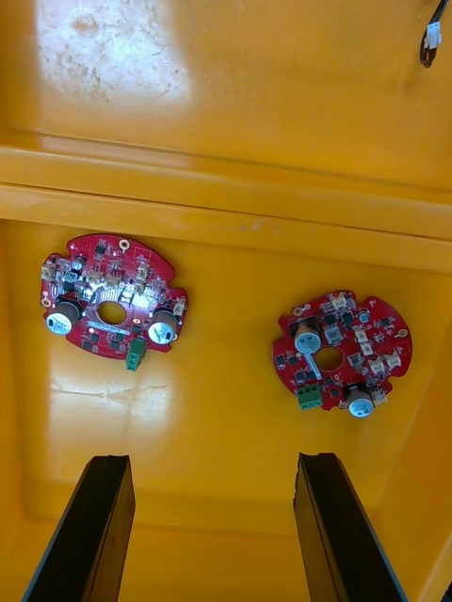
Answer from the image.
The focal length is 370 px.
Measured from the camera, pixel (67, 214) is sixteen centimetres away.
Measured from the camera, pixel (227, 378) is twenty-seven centimetres away.
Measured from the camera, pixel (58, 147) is eighteen centimetres away.
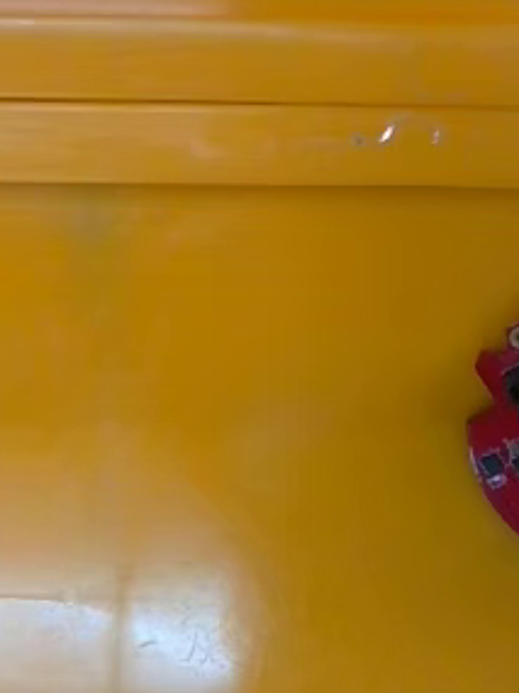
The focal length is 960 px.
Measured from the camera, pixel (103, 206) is twenty-five centimetres away.
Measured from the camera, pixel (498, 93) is seventeen centimetres away.
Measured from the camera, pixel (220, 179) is eighteen centimetres away.
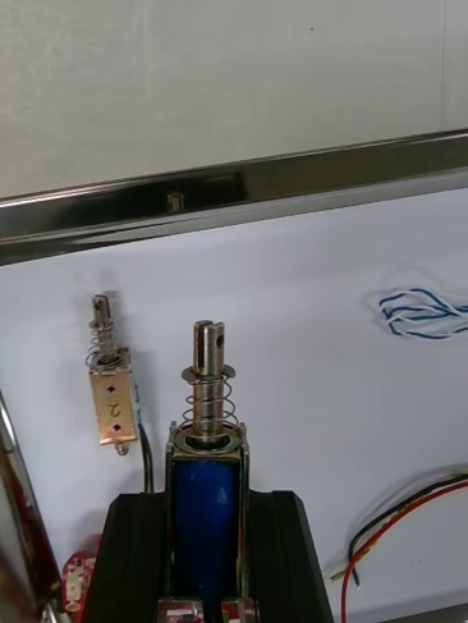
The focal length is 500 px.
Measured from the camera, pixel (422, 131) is seventeen centimetres away.
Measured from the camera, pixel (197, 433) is ten centimetres away.
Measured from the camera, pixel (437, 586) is twenty-six centimetres away.
